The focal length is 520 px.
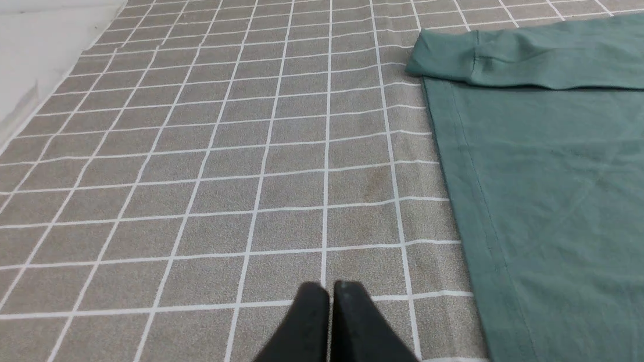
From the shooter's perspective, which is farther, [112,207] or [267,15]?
[267,15]

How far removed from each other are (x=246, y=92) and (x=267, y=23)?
0.161 metres

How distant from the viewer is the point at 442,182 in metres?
0.359

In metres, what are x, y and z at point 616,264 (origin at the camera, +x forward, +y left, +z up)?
(0.289, -0.161, -0.046)

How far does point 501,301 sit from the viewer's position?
10.87 inches

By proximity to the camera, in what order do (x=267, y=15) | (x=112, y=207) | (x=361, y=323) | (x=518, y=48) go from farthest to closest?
(x=267, y=15), (x=518, y=48), (x=112, y=207), (x=361, y=323)

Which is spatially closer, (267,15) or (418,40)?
(418,40)

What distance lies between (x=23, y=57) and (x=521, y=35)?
540 mm

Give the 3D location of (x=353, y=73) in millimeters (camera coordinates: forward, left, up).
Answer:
(497, -29, 102)

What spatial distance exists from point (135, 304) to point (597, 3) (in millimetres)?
543

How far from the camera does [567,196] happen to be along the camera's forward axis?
33.5 centimetres

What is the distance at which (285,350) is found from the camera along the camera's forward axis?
0.277 feet

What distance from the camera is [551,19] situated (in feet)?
1.792

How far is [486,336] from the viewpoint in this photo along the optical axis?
0.260 m

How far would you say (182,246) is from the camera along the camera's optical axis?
1.103ft

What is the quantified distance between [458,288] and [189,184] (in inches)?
8.13

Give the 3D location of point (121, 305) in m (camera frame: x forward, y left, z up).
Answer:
(0.302, 0.116, -0.072)

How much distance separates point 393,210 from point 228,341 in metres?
0.134

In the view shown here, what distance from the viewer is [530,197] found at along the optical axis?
1.108 ft

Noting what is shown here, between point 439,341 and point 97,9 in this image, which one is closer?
point 439,341

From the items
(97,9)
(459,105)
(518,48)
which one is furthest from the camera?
(97,9)

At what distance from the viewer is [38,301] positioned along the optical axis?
12.26 inches

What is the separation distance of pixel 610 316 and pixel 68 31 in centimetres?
65.8
